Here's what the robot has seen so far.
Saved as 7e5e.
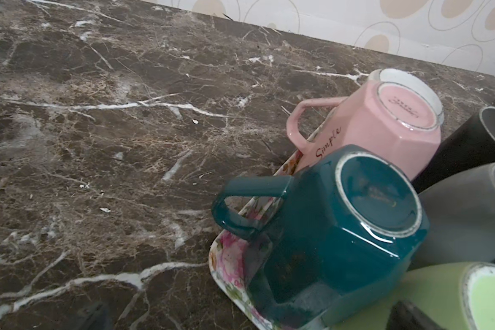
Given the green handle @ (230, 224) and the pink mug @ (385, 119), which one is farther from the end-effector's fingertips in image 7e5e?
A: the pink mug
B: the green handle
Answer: A
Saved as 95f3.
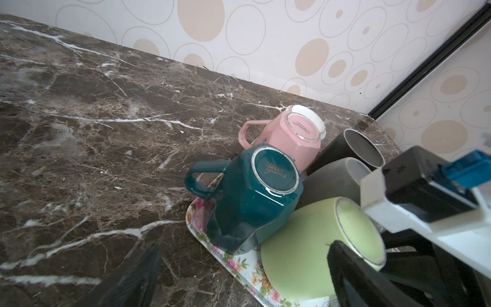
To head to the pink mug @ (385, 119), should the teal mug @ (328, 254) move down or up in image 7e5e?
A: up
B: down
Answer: A
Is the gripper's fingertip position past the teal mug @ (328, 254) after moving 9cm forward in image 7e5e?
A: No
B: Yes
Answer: B
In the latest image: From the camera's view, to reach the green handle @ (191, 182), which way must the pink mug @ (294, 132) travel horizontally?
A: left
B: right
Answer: A
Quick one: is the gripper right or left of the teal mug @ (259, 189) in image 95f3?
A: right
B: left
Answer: B
